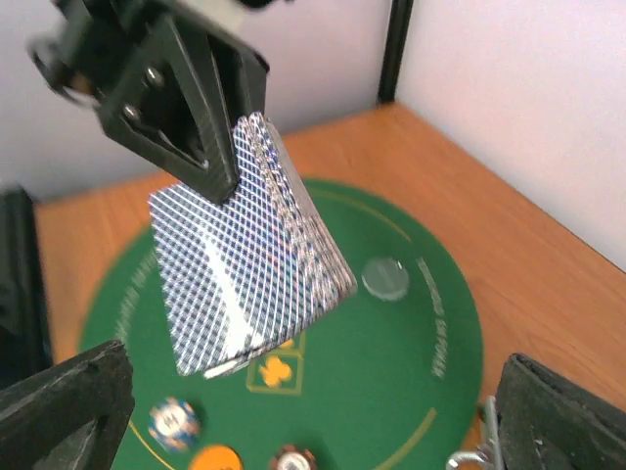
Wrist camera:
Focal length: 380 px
(1) Find the distance between the point at (185,438) and the point at (341,453). I need it in centimetres. Just the number.
Solution: 15.1
(2) Find the distance between the point at (544,413) and the point at (554,217). I need it in centimetres. Just the number.
Solution: 63.3
(3) Find the distance between the point at (42,36) and the point at (365,329). I need it in centimetres. Just the number.
Solution: 56.4
